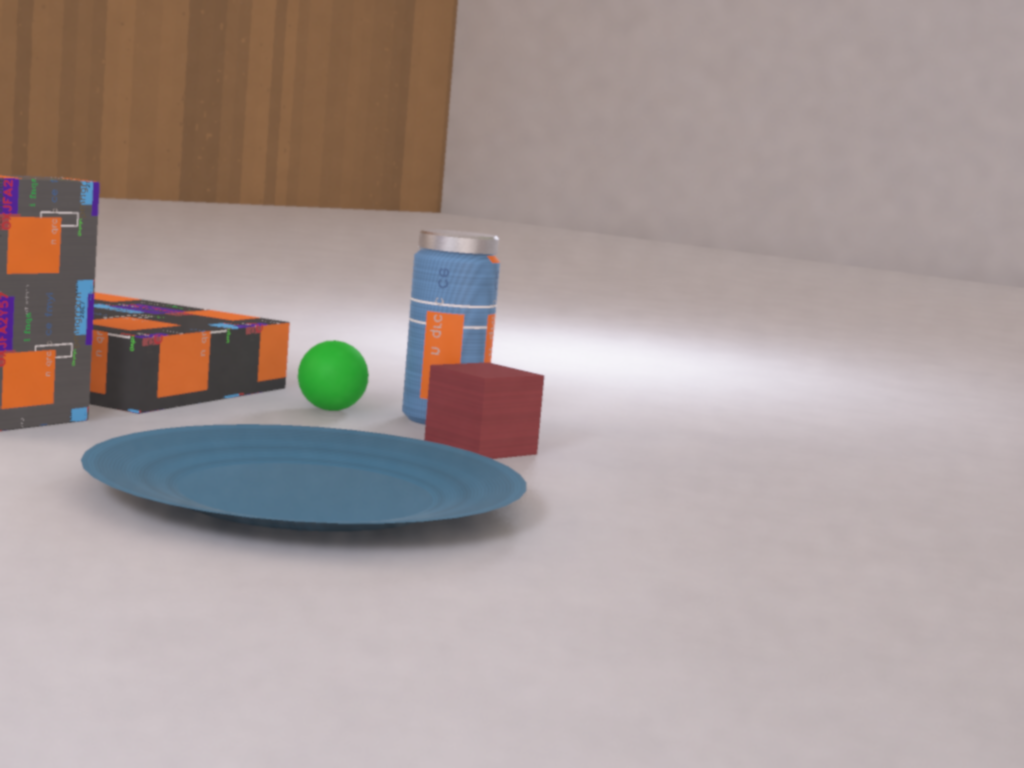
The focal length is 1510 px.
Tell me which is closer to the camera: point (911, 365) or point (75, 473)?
point (75, 473)

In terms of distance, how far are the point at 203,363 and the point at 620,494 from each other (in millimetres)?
377

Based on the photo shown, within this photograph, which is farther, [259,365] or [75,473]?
[259,365]

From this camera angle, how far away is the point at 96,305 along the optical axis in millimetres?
1279

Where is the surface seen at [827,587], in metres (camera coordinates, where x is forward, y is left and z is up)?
(0.814, -0.170, -0.110)

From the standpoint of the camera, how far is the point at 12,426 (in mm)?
1027

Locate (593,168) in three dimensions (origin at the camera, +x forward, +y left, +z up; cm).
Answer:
(468.1, -25.3, 66.9)

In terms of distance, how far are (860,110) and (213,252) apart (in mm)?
2100

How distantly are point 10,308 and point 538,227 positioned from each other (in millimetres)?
3755

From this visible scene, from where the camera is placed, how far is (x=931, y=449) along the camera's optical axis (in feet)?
4.21

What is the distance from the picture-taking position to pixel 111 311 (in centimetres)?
124.8

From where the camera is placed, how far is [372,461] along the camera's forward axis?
0.99m

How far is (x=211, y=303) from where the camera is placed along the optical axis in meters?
1.88

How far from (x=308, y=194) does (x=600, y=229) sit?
0.91 m

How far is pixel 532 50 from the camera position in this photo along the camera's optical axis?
15.808 ft

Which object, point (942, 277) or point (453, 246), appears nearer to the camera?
point (453, 246)

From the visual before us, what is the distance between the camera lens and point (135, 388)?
112.3cm
